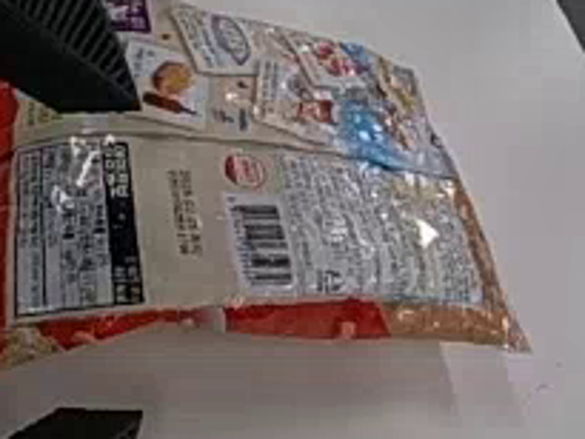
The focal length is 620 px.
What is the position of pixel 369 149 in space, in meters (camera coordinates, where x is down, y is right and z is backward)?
(-0.029, 0.033, -0.261)

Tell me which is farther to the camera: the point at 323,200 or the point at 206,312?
the point at 323,200

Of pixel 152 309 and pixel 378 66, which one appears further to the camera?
pixel 378 66

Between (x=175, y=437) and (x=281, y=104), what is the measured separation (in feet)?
0.437

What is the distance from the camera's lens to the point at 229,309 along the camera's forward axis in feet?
0.689

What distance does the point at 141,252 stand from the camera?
196 millimetres

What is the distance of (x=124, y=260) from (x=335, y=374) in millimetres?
109

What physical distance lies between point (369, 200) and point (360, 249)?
0.025 metres

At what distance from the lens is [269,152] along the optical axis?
23.6 cm

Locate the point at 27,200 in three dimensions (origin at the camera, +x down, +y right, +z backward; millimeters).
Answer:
(-5, -81, -199)

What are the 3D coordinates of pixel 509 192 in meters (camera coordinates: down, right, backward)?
(-0.018, 0.140, -0.388)

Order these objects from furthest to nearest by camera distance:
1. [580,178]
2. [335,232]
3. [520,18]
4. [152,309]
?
[520,18], [580,178], [335,232], [152,309]

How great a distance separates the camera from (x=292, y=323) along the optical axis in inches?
8.80

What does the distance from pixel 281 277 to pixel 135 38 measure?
110 millimetres

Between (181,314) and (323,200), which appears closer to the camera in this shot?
(181,314)

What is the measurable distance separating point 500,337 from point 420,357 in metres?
0.042

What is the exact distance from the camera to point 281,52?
27.3 cm

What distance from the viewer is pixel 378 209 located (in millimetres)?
245

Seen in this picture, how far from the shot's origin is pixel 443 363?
0.935ft

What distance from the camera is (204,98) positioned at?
0.239 metres

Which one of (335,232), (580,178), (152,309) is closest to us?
(152,309)

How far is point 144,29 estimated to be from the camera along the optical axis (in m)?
0.250

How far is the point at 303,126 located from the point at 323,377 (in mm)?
104
